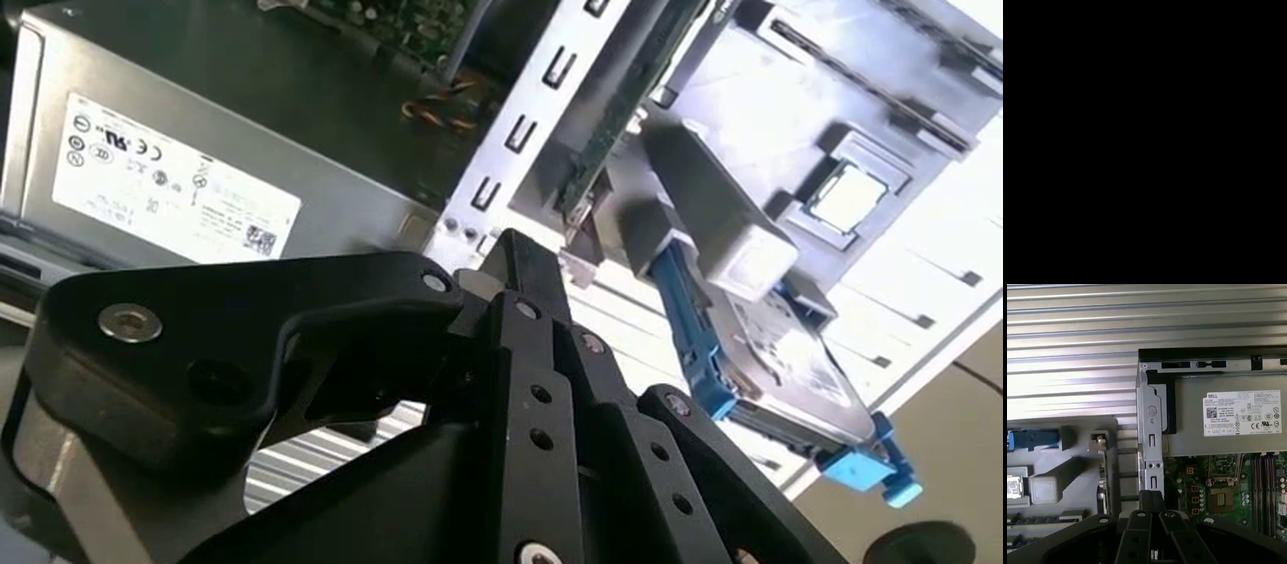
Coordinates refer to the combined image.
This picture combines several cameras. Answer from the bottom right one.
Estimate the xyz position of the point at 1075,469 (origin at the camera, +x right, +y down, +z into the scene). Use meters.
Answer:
(-0.107, 0.068, 0.339)

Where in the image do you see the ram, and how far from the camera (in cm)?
[1272, 488], 37.4 cm

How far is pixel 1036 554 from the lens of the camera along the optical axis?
7.6 cm

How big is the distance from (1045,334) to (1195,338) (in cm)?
24.7

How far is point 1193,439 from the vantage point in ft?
0.74

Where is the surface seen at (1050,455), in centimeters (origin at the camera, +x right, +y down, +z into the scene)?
(-15.6, 5.0, 36.3)

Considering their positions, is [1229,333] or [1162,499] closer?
[1162,499]

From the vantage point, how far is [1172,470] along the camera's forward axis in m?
0.37

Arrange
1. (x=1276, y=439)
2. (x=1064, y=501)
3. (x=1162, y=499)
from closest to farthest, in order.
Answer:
1. (x=1162, y=499)
2. (x=1276, y=439)
3. (x=1064, y=501)

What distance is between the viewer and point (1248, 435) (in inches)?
9.07

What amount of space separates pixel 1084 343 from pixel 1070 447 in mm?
172

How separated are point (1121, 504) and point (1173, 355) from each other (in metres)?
0.26

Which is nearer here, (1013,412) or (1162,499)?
(1162,499)

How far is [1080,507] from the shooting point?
366mm

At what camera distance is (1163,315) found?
1.255 ft

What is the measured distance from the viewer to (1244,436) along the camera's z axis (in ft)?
0.76

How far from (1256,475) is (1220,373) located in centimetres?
22.2

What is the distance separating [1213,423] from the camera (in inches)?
8.97
